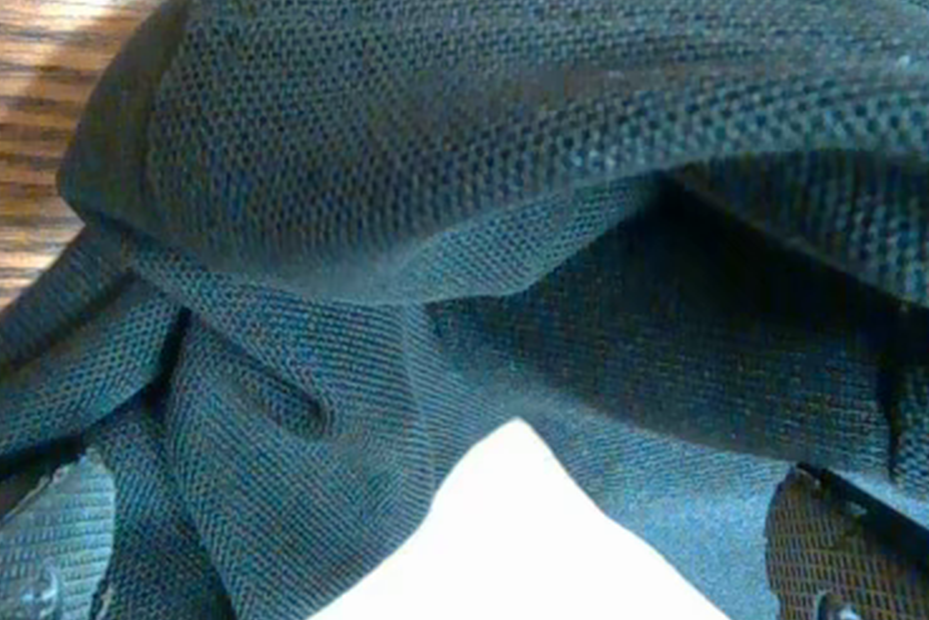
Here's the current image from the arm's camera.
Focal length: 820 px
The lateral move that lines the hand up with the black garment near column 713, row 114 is 2 cm to the right.
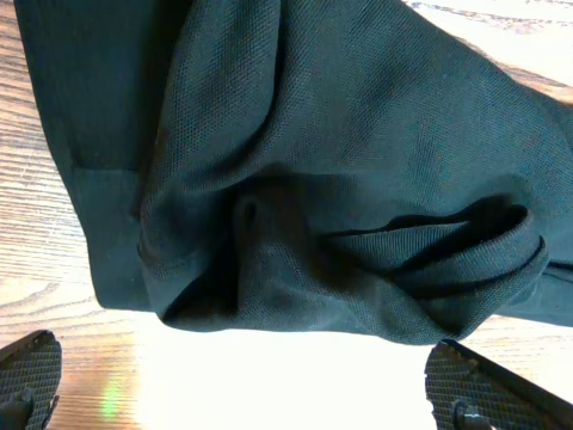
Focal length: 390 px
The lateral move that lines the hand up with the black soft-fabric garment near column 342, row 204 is 4 cm to the right.
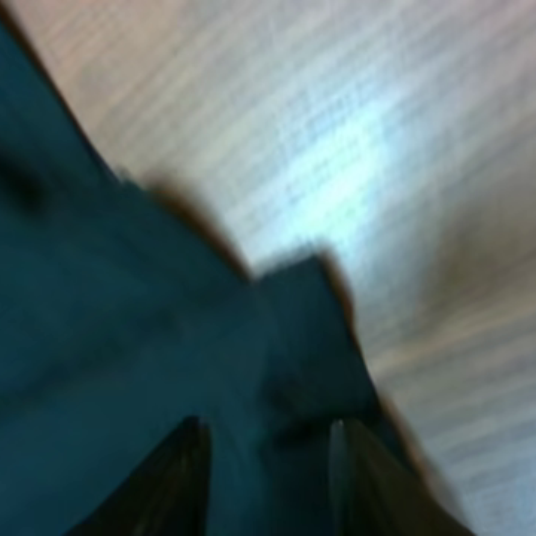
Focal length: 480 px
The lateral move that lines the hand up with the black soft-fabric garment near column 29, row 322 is 8 cm to the left.
